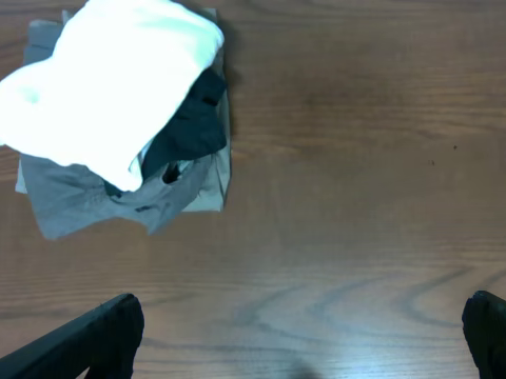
### quick check: the dark cloth at (190, 138) left or right of the tool tip
Left

### Find the left/right offset of the white cloth at (86, 103) relative to the tips of the gripper.
Left by 23.1 centimetres

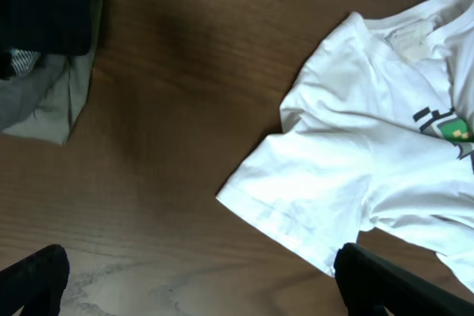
### quick check: the white cloth at (362, 169) left or right of the tool tip
Right

### Find the left/right offset of the dark cloth at (44, 26) relative to the tips of the gripper.
Left by 11.6 centimetres

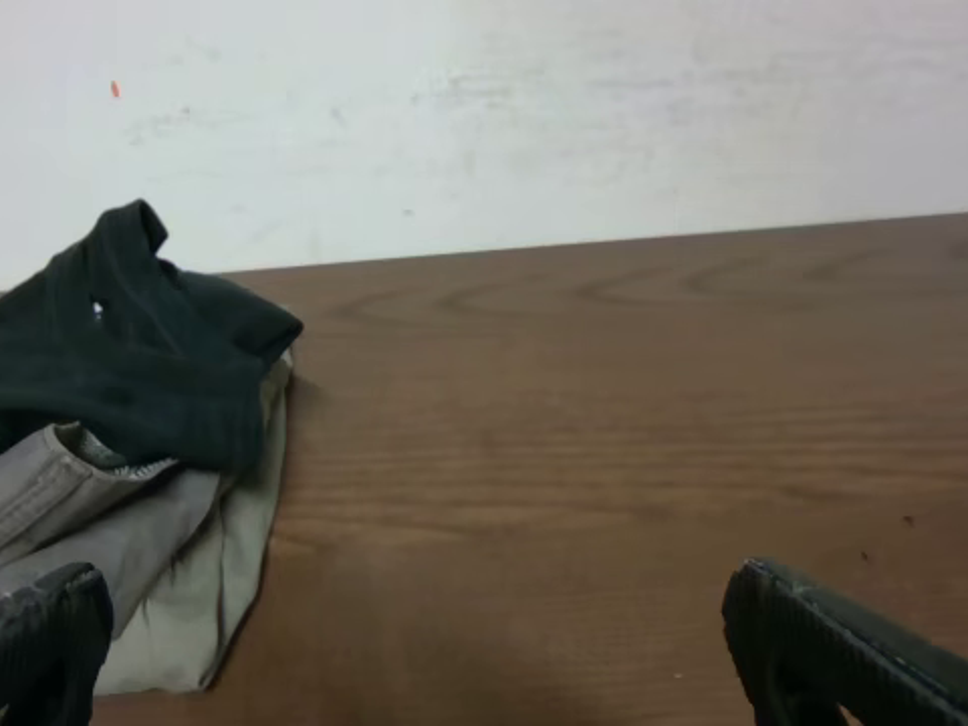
### quick check: the dark cloth at (126, 345) left or right of the tool tip
Left

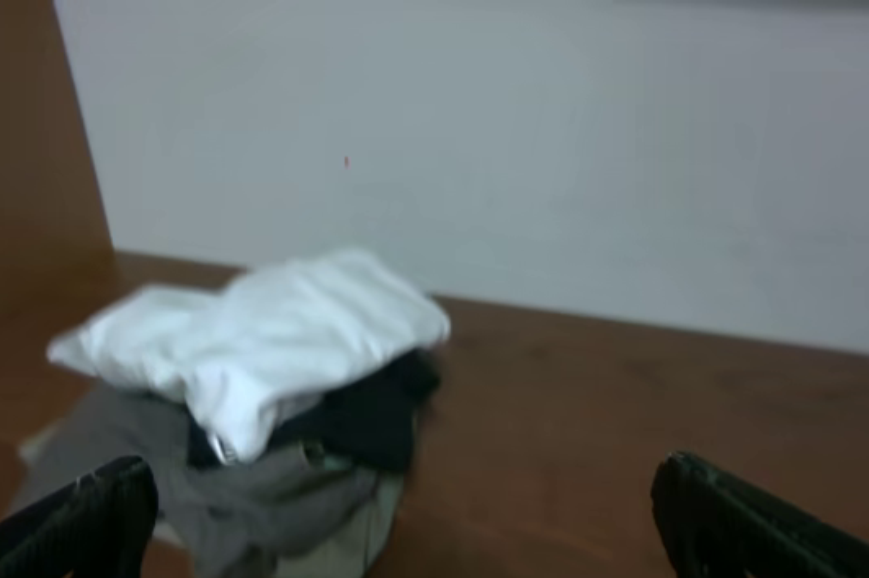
### quick check: the white cloth at (242, 351) left or right of the tool tip
Left

